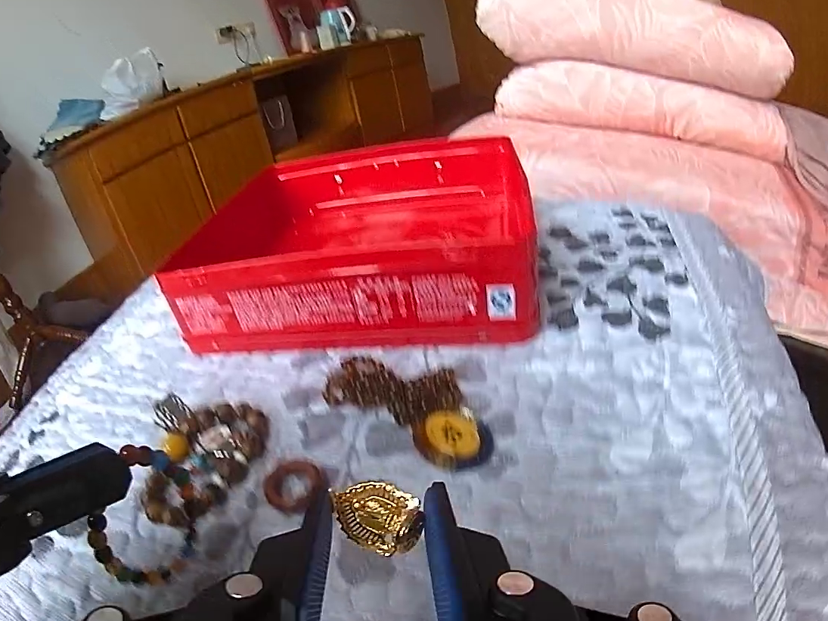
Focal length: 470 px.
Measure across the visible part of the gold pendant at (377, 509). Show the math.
Real size: about 2.1 cm
Endpoints: (373, 481), (384, 555)
Size in the image = sqrt((384 - 373)^2 + (555 - 481)^2) = 75 px
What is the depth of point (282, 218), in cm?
45.9
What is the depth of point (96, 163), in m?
1.227
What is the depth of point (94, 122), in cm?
130.0
